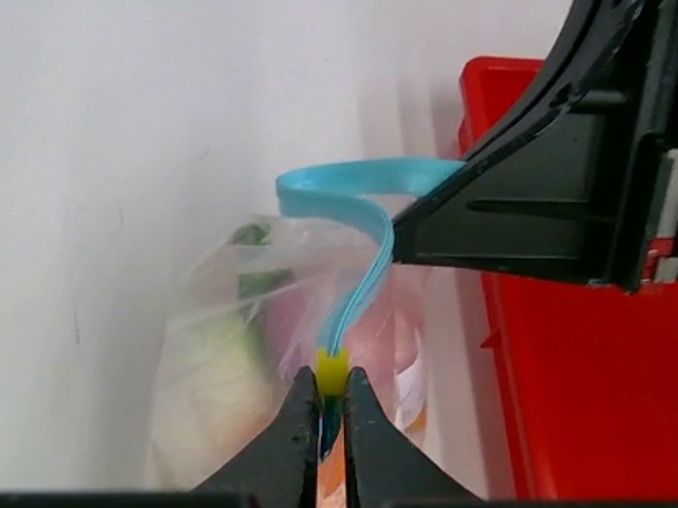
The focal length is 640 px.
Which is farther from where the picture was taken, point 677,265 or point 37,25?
point 37,25

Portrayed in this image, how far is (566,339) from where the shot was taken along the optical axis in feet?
1.581

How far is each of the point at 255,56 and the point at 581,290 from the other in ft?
1.099

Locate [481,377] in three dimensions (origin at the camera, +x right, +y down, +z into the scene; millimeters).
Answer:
(104, 90, 463)

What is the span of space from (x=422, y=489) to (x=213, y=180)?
1.468 feet

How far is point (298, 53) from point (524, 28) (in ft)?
0.726

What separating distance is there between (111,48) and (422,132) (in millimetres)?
270

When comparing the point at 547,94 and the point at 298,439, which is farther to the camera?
the point at 547,94

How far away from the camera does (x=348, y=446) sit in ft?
0.328

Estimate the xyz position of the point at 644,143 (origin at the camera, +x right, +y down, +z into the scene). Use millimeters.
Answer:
(93, -34, 199)

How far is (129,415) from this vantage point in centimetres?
41.8

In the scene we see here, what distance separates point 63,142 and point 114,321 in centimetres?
15.6

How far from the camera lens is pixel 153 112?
0.527 metres

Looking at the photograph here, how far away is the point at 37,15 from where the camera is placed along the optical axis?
0.558 metres

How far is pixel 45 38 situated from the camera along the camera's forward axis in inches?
21.53

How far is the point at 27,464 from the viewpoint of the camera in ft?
1.298

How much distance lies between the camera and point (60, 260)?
45.9cm

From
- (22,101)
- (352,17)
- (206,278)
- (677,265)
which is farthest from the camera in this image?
(352,17)

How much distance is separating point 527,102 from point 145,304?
318 mm

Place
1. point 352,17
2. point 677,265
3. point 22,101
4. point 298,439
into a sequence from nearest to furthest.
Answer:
point 298,439
point 677,265
point 22,101
point 352,17

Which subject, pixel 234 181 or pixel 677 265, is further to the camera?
pixel 234 181

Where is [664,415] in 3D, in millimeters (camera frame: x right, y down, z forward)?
(240, 119, 463)

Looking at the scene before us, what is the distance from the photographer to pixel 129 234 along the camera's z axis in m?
0.475
